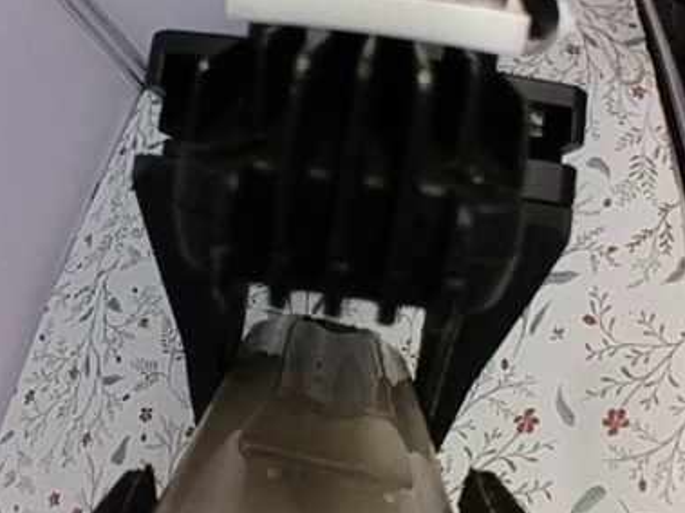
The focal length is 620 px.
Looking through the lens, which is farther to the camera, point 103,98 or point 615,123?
point 103,98

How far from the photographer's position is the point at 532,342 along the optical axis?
442mm

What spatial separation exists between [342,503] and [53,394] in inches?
25.39

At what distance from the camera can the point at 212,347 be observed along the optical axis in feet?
0.464

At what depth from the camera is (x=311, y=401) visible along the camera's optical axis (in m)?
0.115

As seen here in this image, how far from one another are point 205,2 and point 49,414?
22.73 inches

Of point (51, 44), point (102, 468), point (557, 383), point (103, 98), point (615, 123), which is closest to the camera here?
point (557, 383)

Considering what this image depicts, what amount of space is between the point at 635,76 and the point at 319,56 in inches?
21.68

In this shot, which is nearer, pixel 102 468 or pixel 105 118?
pixel 102 468

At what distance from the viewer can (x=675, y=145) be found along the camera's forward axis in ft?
1.596

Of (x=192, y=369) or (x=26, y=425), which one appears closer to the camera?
(x=192, y=369)

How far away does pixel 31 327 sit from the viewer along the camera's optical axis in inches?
28.16

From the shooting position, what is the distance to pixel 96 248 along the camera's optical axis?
732mm

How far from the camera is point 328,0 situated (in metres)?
0.064

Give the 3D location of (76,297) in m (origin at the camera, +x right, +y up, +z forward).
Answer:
(-0.321, -0.054, 0.701)

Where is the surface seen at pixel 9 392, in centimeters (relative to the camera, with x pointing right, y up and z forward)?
(-40.5, -17.8, 67.5)

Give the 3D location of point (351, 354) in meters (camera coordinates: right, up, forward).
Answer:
(0.002, -0.022, 0.139)

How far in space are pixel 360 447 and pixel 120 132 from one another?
87.2 centimetres

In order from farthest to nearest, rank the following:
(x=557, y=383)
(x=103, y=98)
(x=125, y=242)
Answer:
(x=103, y=98) > (x=125, y=242) > (x=557, y=383)

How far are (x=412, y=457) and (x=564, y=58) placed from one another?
1.833ft

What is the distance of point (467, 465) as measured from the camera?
416 mm

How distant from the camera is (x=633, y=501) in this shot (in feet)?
1.157

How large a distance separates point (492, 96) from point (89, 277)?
72.3 cm
